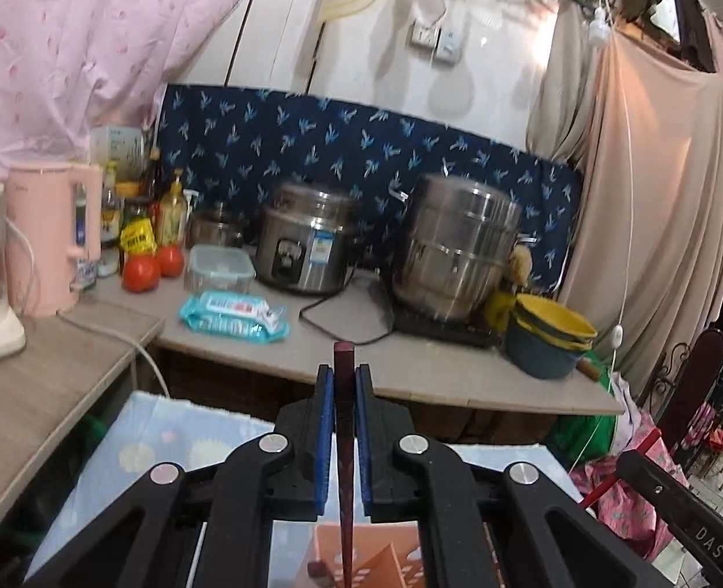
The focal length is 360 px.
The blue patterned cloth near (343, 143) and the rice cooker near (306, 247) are 402 mm apart.
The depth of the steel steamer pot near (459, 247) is 761 mm.
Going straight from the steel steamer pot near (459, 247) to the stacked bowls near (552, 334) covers 292 mm.
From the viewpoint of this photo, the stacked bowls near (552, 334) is 718 mm away.
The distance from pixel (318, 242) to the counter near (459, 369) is 427 mm.
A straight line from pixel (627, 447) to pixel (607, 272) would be 581 mm long.
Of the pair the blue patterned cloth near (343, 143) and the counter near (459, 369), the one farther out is the blue patterned cloth.
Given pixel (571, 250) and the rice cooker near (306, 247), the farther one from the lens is pixel (571, 250).
